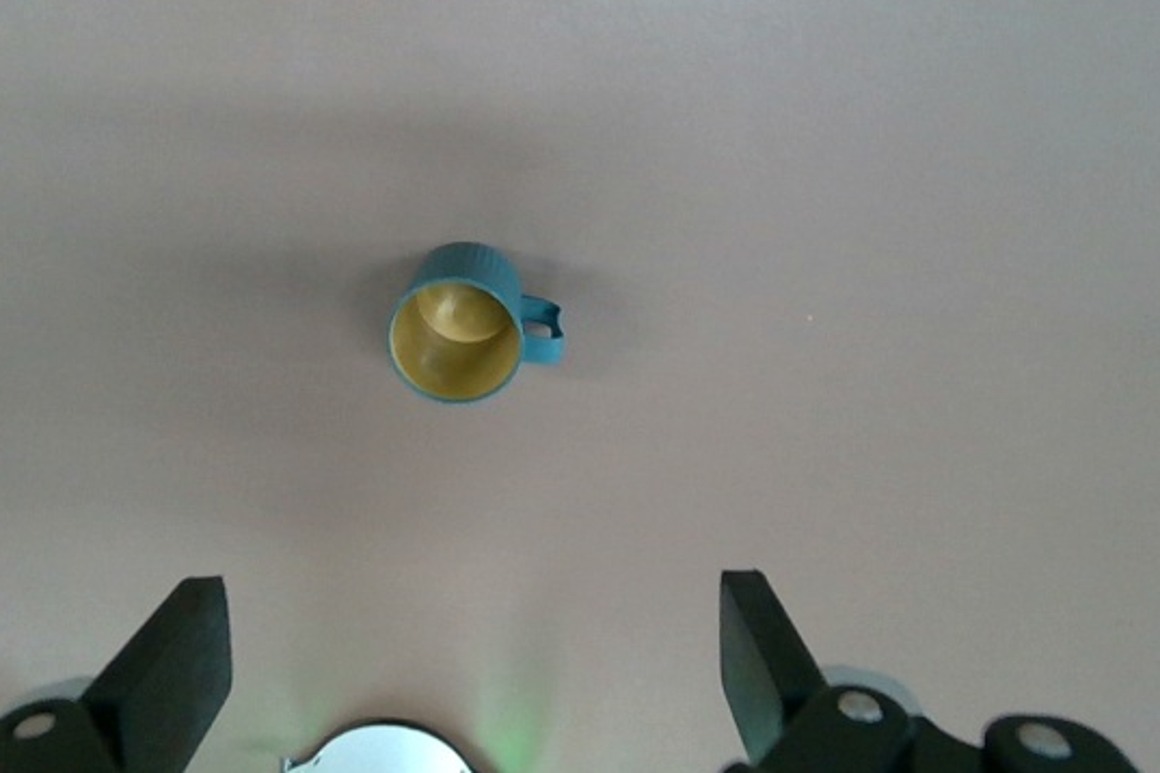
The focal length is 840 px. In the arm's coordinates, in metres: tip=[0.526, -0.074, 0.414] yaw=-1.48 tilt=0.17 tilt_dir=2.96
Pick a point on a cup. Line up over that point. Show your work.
Cup: at (465, 329)
Spot straight below the gripper: (536, 199)
Offset right in the image ≈ -0.051 m
Offset up in the image ≈ -0.090 m
Image right, in the arm's axes = (cos(yaw), sin(yaw)) = (cos(-1.48), sin(-1.48)) = (0.091, -0.996)
Image up, in the arm's axes = (-sin(yaw), cos(yaw)) = (0.996, 0.091)
Move = offset right * image right + offset up * image up = -0.051 * (0.091, -0.996) + (-0.090) * (0.996, 0.091) = (-0.094, 0.043) m
New position = tip + move = (0.526, -0.074) + (-0.094, 0.043) = (0.432, -0.031) m
Distance to move = sqrt((-0.094)^2 + 0.043^2) = 0.103 m
Lined up before the move (within 0.02 m)? 0.103 >= 0.02, so no
